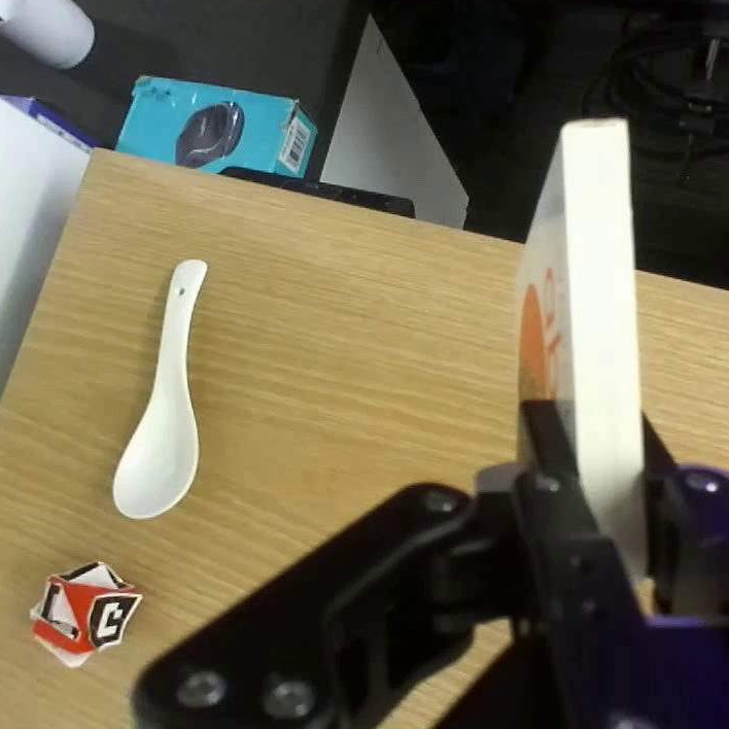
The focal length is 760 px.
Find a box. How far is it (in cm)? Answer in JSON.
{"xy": [209, 128], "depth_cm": 62.4}
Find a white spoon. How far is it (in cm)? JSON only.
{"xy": [159, 459], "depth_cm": 38.2}
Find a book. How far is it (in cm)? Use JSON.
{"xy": [576, 292], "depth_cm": 14.3}
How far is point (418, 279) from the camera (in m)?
0.38
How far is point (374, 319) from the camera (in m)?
0.38
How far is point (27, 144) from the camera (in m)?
0.47
